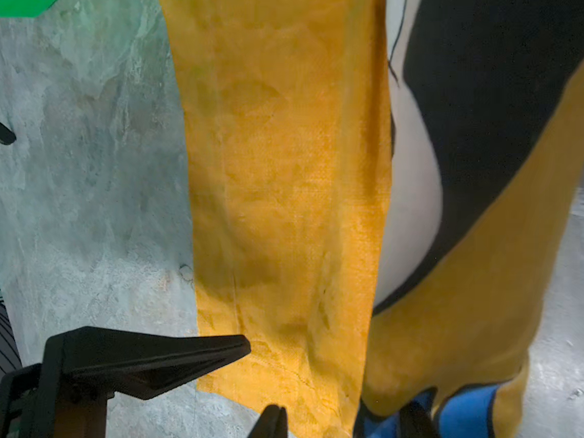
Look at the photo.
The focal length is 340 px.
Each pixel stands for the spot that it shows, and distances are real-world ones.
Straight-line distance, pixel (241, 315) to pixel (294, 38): 17.1 centimeters.
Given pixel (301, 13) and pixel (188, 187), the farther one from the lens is pixel (188, 187).
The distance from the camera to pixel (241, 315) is 25.1 centimeters.
